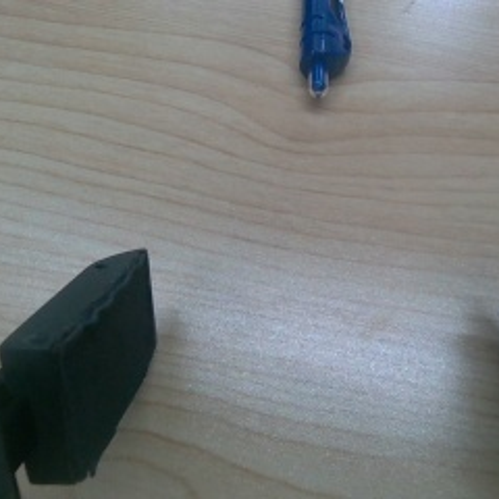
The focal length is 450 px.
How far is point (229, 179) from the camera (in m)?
0.125
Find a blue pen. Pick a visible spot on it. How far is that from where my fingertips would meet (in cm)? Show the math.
Where the fingertips would meet: at (328, 275), depth ≈ 11.2 cm
Blue pen: at (325, 44), depth ≈ 13.9 cm
Forward = object depth - fingertip depth = 13.9 - 11.2 = 2.7 cm
Right of the fingertips ≈ 0.1 cm
Down from the fingertips ≈ -6.9 cm
Distance = sqrt(forward^2 + right^2 + down^2) = sqrt(2.7^2 + 0.1^2 + (-6.9)^2) = 7.4 cm
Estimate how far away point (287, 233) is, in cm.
11.8
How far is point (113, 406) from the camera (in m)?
0.073
